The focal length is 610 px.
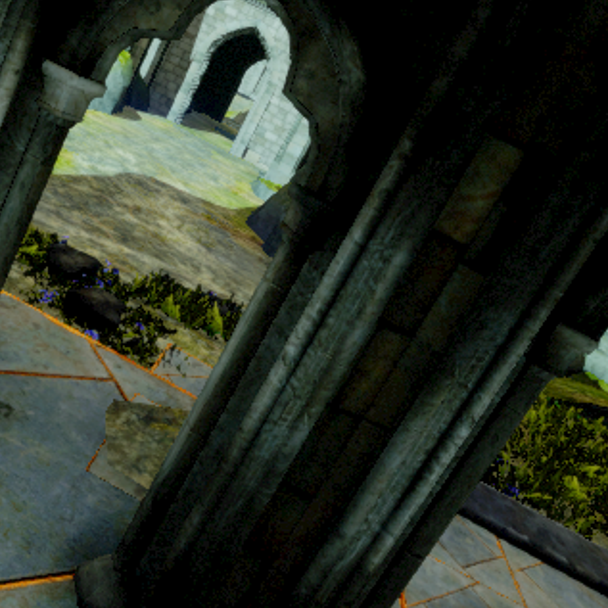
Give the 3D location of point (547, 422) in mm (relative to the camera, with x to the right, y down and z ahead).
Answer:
(3104, 1478, 8968)

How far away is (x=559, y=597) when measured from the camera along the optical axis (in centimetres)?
562

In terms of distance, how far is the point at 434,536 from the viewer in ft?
9.32

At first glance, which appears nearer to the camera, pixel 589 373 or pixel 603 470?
pixel 603 470

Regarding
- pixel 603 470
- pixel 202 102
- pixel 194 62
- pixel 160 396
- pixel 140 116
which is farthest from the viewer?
pixel 202 102

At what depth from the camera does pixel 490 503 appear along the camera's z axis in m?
6.26

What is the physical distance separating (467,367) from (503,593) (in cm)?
342

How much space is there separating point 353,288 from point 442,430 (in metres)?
0.66

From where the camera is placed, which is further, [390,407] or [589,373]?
[589,373]

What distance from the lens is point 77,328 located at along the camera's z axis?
17.7ft

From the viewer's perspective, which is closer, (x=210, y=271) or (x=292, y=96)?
(x=292, y=96)

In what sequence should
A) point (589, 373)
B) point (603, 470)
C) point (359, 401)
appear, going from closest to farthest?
1. point (359, 401)
2. point (603, 470)
3. point (589, 373)

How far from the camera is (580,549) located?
21.1ft

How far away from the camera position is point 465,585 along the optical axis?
195 inches

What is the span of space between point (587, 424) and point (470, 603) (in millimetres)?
5192

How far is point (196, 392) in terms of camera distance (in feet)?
17.3

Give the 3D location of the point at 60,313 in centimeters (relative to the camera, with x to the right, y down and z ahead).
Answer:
(-230, 9, 555)

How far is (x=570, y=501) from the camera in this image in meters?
7.71

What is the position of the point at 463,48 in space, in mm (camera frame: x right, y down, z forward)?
(540, -889, 2130)

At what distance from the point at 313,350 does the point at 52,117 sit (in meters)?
1.42

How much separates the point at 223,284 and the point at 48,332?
475 centimetres

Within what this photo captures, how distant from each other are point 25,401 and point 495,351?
296 cm

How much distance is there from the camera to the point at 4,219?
248 centimetres
